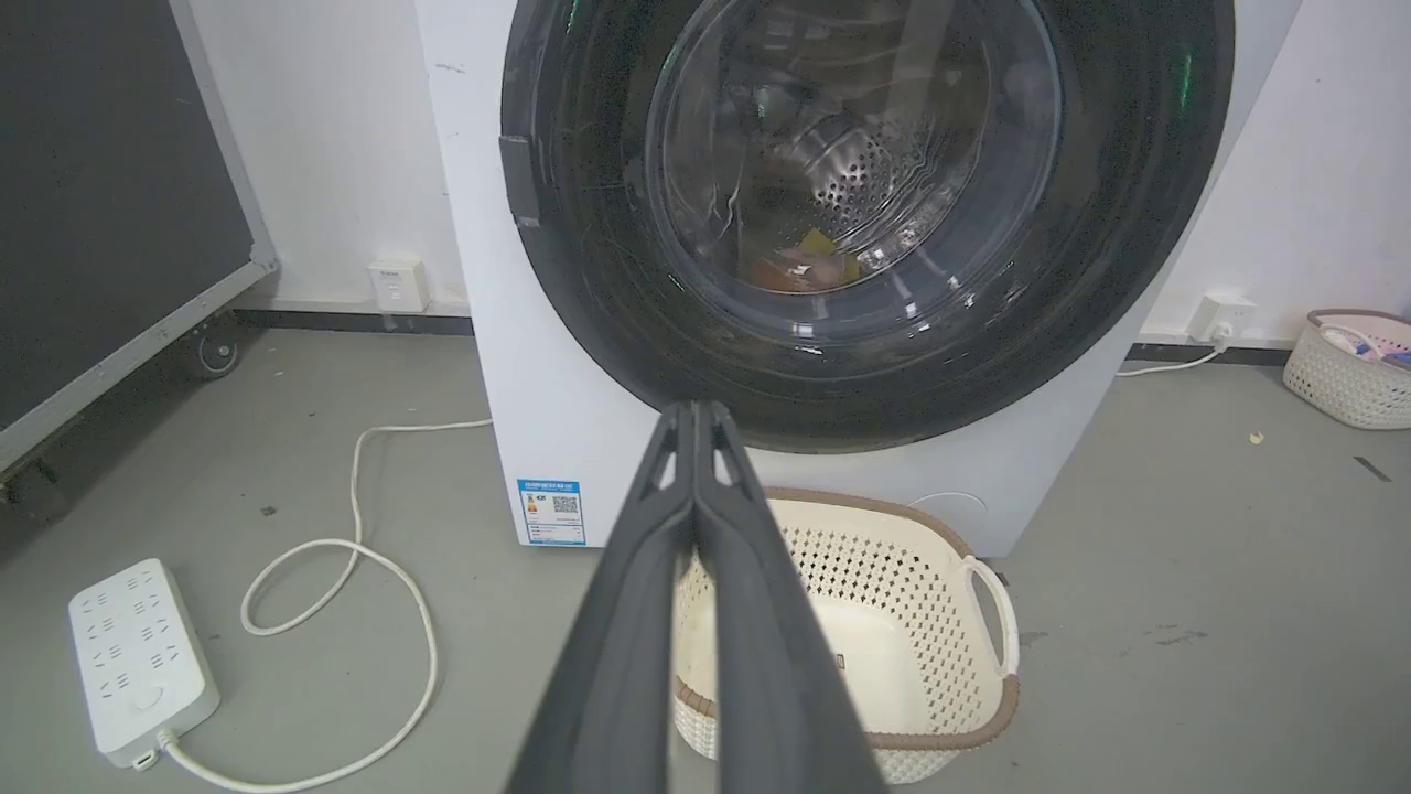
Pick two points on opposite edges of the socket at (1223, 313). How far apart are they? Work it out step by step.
Real size ~ 10.4 cm
Endpoints: (1210, 342), (1233, 295)
Size in pixels = sqrt((1233 - 1210)**2 + (342 - 295)**2) = 52 px
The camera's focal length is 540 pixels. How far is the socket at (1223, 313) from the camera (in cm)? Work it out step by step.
Depth = focal length * real size / size in pixels = 540 * 10.4 / 52 = 108.0 cm
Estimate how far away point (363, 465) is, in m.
0.82
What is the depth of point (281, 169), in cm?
96.4
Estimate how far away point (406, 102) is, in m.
0.90
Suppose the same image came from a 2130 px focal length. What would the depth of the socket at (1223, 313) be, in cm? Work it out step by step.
Depth = focal length * real size / size in pixels = 2130 * 10.4 / 52 = 426.0 cm
